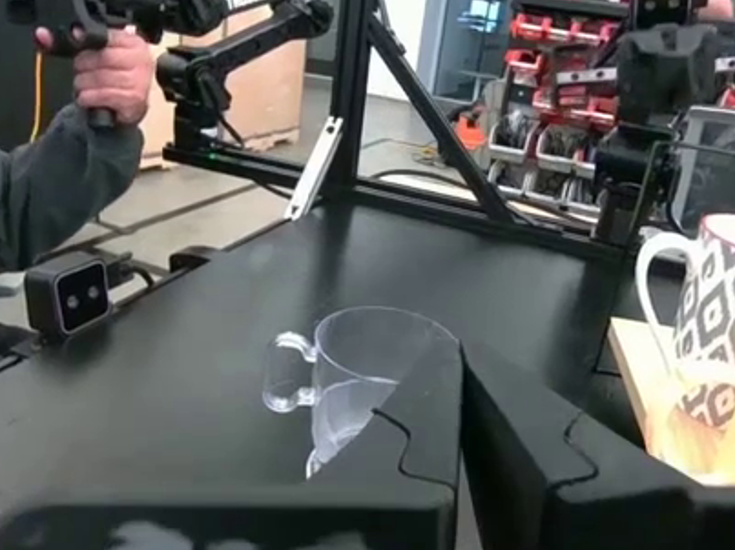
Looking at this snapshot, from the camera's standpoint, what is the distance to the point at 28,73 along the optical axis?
7.409 feet

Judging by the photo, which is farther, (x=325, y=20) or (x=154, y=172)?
(x=154, y=172)

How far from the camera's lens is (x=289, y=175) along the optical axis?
32.74 inches

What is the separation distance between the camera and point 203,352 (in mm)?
418

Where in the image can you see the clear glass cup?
(358, 377)

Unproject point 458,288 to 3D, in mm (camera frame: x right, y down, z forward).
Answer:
(88, 13, 562)

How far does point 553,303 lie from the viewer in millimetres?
555

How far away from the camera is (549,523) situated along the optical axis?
2.30 inches

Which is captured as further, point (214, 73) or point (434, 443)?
point (214, 73)

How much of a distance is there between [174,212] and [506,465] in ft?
9.992

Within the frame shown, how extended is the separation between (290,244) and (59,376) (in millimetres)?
279

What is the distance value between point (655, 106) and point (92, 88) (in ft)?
1.649

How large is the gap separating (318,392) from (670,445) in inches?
7.18

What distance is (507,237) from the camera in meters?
0.709

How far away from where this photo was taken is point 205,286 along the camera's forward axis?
507mm

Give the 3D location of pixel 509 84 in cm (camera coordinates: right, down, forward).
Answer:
(57.6, -77.0, 233.6)

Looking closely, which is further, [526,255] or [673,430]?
[526,255]

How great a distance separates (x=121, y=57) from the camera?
0.561 metres
